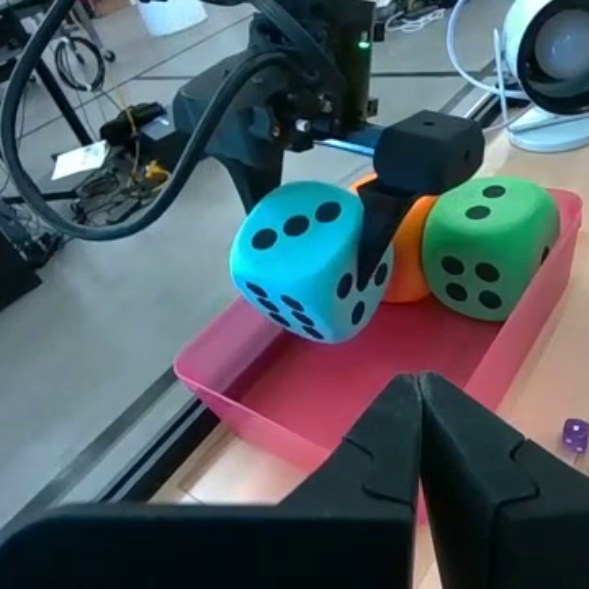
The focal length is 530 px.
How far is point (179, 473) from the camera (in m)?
0.357
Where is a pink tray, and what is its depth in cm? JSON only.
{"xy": [290, 386], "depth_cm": 39.1}
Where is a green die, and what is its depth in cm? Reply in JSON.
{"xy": [493, 223], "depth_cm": 34.9}
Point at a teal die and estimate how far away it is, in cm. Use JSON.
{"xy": [293, 251], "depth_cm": 30.0}
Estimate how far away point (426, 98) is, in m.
2.877
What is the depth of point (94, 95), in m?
3.800
